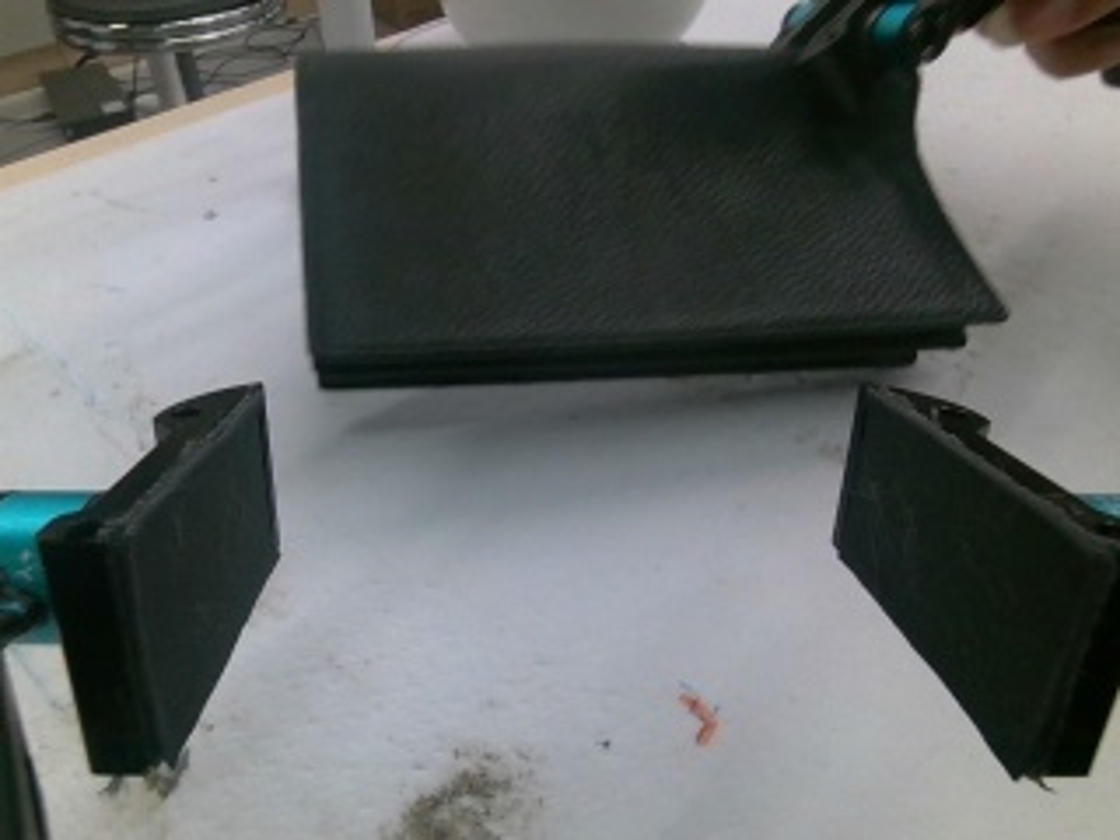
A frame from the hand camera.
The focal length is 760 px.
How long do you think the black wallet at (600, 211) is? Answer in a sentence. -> My estimate is 19.1 cm.
